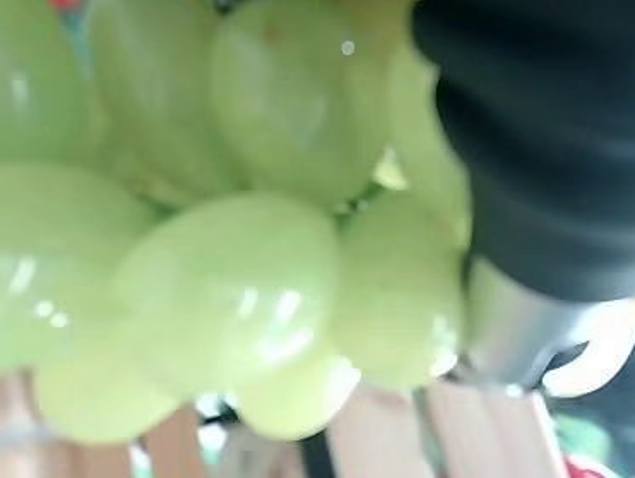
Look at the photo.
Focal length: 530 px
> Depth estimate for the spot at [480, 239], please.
69 millimeters.
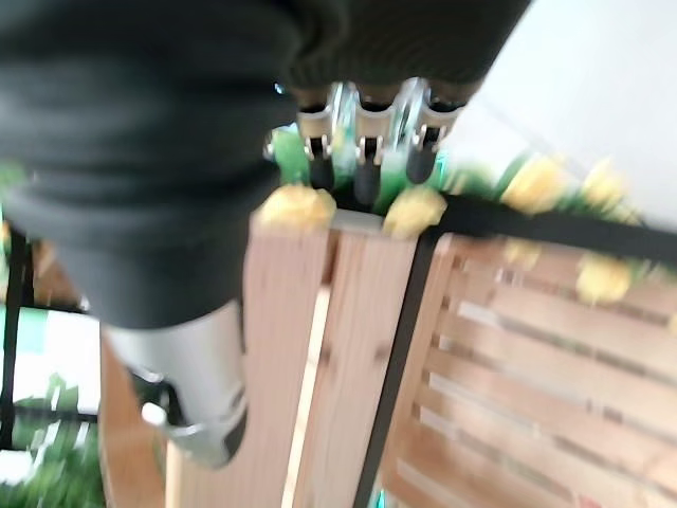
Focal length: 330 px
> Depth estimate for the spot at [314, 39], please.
62 millimeters.
